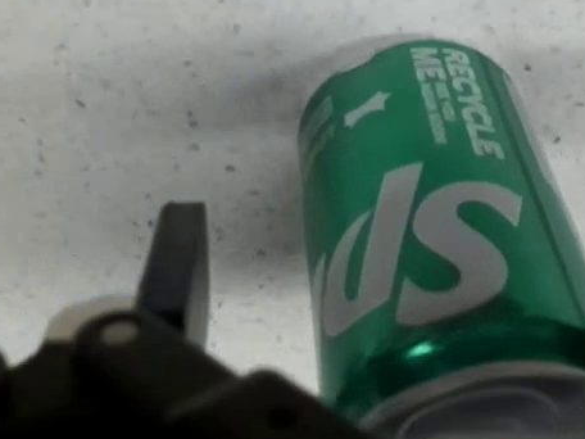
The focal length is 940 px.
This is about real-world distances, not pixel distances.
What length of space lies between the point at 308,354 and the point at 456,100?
0.415ft

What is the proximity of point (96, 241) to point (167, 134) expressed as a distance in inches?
1.75

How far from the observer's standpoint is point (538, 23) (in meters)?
0.227

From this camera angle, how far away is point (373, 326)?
0.167m

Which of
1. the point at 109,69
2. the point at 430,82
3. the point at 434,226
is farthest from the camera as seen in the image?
the point at 109,69

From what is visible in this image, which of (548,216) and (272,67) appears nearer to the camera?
(548,216)

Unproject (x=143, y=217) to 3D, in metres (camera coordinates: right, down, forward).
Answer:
(-0.042, -0.001, 0.264)

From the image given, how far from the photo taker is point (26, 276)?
0.278 m

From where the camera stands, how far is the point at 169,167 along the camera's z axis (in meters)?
0.253

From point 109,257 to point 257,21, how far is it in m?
0.089

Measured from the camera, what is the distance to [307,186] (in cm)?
21.6

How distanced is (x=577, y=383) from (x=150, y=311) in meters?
0.075

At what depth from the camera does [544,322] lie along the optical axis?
158mm

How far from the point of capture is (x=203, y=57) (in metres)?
0.230

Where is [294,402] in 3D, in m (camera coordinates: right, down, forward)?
(0.000, 0.018, 0.095)

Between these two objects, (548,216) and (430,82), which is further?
(430,82)

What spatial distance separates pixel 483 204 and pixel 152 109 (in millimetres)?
99

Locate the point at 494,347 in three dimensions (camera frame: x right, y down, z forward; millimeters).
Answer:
(33, 20, 155)

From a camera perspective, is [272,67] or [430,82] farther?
[272,67]

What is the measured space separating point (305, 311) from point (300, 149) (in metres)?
0.071

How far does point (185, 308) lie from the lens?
0.412 ft

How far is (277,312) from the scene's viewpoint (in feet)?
0.953

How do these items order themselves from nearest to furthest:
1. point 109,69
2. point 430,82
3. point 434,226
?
1. point 434,226
2. point 430,82
3. point 109,69
